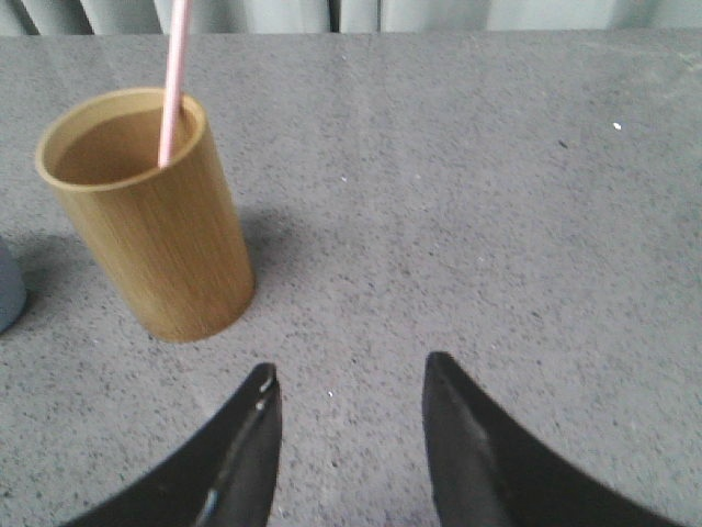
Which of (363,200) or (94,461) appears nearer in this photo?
(94,461)

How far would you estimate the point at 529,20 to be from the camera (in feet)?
1.921

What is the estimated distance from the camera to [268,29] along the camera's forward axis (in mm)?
604

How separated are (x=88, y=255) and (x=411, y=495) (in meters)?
0.275

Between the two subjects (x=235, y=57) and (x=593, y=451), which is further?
(x=235, y=57)

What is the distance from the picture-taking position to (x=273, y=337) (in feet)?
1.097

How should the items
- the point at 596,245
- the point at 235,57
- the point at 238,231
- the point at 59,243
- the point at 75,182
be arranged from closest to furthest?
the point at 75,182, the point at 238,231, the point at 596,245, the point at 59,243, the point at 235,57

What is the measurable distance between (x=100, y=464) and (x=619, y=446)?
27.1 cm

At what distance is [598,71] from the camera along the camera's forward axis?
1.670 feet

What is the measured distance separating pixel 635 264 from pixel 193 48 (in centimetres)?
47.2

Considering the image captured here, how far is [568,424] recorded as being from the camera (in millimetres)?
289

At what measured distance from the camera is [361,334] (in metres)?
0.333

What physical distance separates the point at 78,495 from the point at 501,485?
0.921ft

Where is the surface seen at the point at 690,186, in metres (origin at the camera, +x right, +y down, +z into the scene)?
(0.254, -0.048, 0.403)

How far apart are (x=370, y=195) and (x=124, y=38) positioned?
375 mm

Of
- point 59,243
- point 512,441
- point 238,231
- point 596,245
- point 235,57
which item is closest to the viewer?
point 512,441

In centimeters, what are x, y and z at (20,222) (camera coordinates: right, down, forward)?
(-25.0, -2.2, 41.7)

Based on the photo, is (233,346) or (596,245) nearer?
(233,346)

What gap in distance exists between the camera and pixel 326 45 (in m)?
0.568

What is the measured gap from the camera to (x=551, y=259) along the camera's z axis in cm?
36.5

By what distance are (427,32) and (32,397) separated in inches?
19.25

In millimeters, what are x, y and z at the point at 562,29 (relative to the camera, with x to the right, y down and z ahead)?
(226, -233, 574)

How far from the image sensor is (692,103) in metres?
0.469
